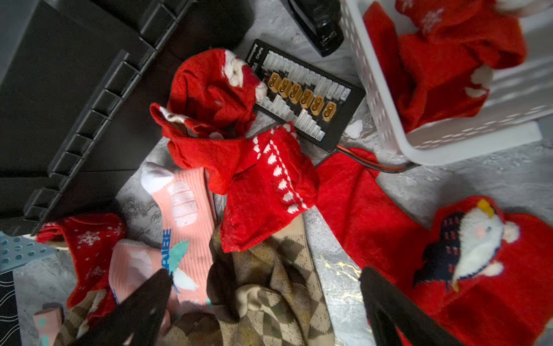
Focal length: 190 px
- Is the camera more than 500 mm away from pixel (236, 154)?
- no
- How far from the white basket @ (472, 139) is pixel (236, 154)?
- approximately 189 mm
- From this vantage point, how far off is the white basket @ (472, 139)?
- approximately 116 mm
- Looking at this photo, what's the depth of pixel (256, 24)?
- approximately 252 mm
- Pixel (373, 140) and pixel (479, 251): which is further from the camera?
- pixel (373, 140)
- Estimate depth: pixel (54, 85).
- approximately 162 mm
